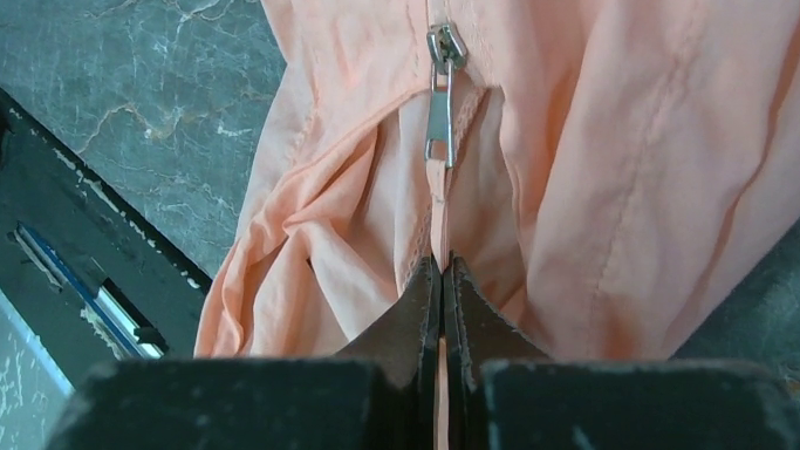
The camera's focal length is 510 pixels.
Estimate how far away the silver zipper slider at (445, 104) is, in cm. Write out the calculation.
Physical size ~ 3.9 cm
Edge pixels: (445, 157), (447, 23)
Apparent size = sqrt((447 - 445)**2 + (157 - 23)**2) = 134 px
Distance from the camera = focal length * physical size / apparent size = 510 * 3.9 / 134 = 14.8 cm
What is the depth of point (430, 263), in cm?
13.8
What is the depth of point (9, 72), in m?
0.357
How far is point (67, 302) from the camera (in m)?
0.313
